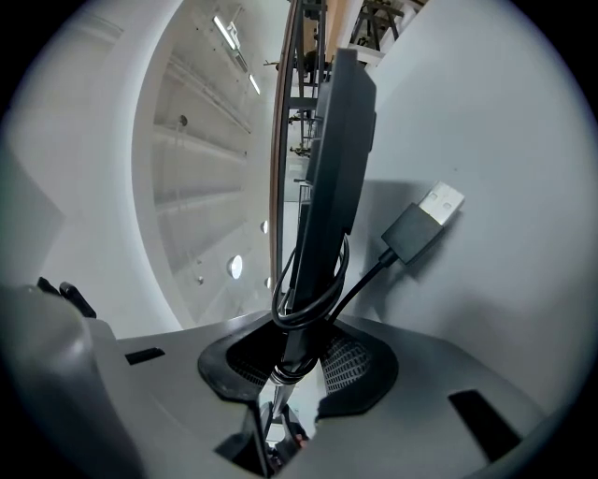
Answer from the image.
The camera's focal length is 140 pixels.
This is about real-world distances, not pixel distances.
<question>Give an estimate of the distance between the spot at x=279, y=207 and the spot at x=276, y=168.</question>
<answer>roughly 21.8 cm</answer>
<question>What's the range from the camera to the spot at x=279, y=207?</question>
<answer>roughly 81.6 cm</answer>
<question>Is the spot at x=276, y=168 at less than 100 cm from the camera?</question>
<answer>yes</answer>
